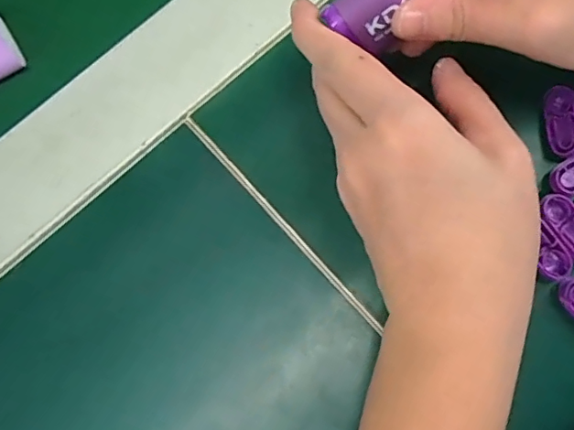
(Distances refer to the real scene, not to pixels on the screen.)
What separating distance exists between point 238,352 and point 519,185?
5.74 inches

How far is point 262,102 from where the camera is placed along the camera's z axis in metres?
0.252

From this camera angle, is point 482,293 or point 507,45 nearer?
point 482,293

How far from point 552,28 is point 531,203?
0.064 metres

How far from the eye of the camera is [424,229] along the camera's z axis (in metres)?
0.173

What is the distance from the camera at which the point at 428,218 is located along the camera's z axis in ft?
0.560

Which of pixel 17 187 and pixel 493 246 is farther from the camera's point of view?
pixel 17 187

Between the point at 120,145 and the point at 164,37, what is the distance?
5.7 centimetres

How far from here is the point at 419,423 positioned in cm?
17.2

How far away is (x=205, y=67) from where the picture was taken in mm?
259

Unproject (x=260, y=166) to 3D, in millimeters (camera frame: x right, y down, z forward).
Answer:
(-11, -23, 249)

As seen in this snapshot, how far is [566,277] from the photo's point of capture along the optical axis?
22.2 cm

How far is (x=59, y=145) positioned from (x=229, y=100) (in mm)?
81

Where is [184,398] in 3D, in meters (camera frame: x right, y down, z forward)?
(-0.044, 0.081, 0.246)

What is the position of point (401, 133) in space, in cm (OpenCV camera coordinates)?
(3.9, -2.7, 17.1)

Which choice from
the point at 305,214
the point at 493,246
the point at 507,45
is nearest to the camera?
the point at 493,246

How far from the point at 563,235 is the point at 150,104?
203mm

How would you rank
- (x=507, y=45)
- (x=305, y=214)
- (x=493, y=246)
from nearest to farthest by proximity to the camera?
(x=493, y=246), (x=507, y=45), (x=305, y=214)

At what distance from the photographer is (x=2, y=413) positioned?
0.819 feet

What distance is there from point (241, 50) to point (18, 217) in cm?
12.7

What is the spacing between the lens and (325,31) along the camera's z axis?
0.193m

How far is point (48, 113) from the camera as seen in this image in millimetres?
261
